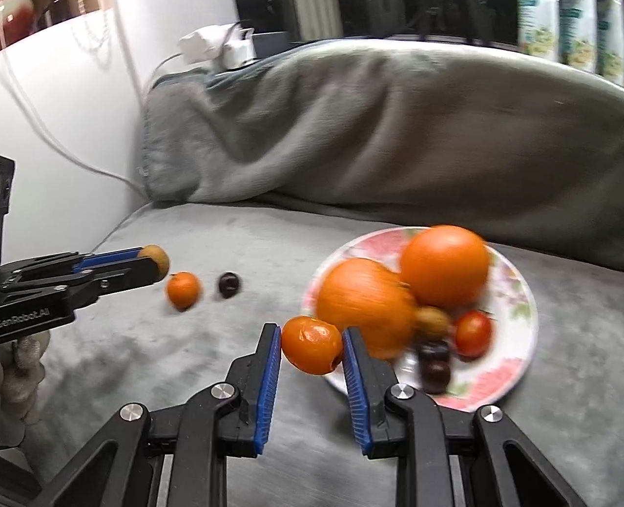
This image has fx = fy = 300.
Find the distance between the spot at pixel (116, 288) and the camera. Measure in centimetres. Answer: It's roughly 15.2 cm from the lens.
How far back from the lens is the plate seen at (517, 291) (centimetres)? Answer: The plate seen at (517, 291) sits about 19.5 cm away.
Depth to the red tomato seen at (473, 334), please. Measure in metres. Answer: That's 0.179 m.
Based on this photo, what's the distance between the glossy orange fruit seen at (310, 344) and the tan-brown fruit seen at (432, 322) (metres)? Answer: roughly 0.113 m
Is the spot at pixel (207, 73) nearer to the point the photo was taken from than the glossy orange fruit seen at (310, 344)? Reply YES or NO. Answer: NO
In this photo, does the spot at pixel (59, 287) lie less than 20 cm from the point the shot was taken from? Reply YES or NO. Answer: YES
